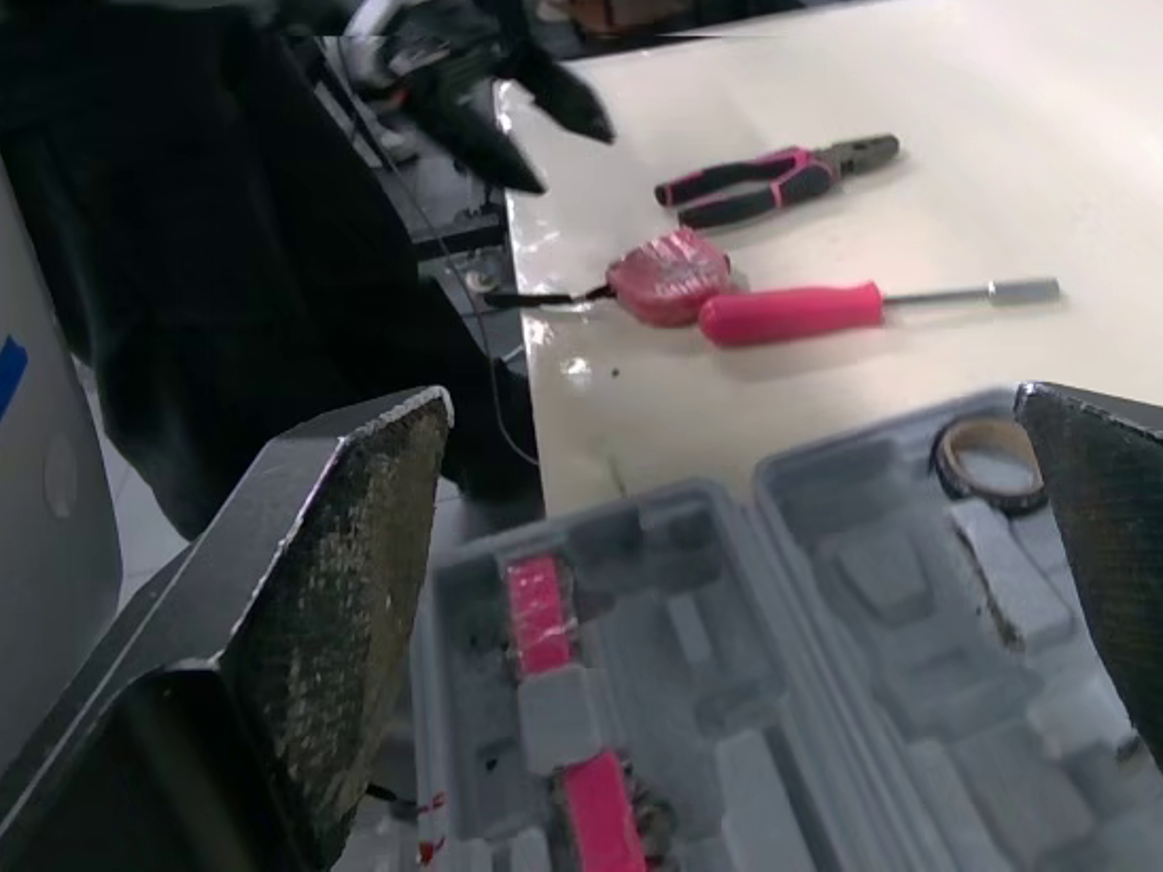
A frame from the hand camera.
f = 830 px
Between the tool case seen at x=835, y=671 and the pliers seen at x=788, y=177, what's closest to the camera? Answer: The tool case.
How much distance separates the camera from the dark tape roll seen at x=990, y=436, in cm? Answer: 31.8 centimetres.
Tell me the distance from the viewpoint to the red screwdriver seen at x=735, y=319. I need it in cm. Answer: 39.3 centimetres.
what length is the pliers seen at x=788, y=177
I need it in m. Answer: 0.143 metres.
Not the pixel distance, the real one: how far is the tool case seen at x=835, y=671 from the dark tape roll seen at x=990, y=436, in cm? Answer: 11.9 centimetres.
